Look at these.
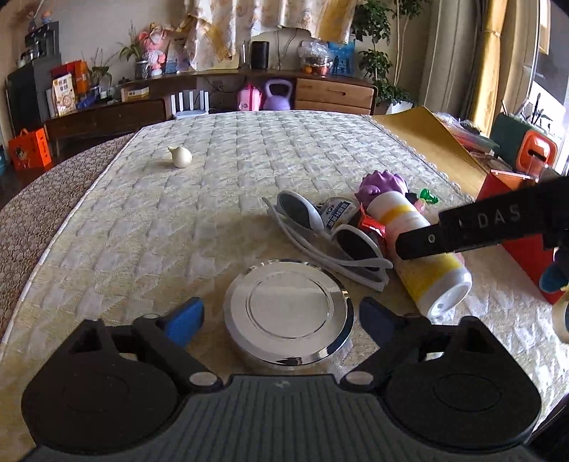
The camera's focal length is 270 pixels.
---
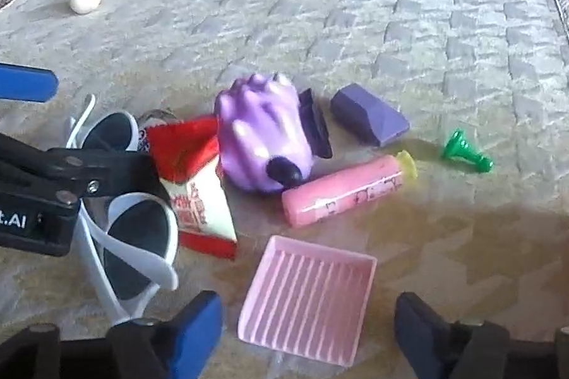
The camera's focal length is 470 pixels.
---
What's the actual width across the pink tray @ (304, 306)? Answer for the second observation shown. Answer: 4.4 centimeters
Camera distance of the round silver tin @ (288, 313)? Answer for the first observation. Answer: 13.9 centimeters
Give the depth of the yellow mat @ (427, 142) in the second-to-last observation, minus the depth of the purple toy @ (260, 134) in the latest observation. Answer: 33.4 centimeters
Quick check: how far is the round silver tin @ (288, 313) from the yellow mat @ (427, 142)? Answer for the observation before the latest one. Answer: 56.1 centimeters
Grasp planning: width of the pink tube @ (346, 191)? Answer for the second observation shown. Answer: 1.6 centimeters
